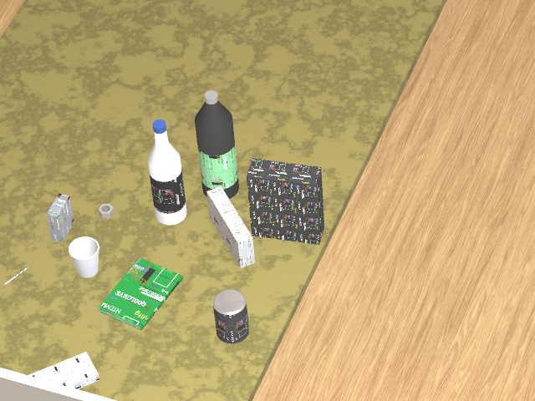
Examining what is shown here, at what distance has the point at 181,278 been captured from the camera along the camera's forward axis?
4.872 m

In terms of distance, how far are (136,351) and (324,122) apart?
2.705ft

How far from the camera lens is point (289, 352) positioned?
19.238 ft

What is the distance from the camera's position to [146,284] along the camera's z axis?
15.942 ft

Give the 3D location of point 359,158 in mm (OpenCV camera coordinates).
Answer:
(223, -102, 5109)

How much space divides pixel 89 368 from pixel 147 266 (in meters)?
0.328

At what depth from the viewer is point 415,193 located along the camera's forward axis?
624.6cm

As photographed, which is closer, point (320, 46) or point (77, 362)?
point (77, 362)

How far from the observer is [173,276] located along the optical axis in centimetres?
487.0

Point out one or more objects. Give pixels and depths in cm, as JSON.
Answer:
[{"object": "box", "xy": [231, 227], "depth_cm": 485.7}, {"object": "cup", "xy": [84, 256], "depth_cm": 491.4}]

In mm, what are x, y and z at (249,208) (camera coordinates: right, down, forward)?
(-42, 18, 4887)

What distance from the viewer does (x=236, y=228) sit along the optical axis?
15.928ft

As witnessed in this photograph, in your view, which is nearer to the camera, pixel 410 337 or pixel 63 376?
pixel 63 376

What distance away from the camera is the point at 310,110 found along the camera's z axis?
5.229 m

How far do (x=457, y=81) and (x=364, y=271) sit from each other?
0.828 metres

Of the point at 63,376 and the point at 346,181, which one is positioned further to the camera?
the point at 346,181

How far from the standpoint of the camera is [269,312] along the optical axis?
4797 millimetres

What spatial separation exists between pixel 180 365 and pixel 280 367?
3.780 feet
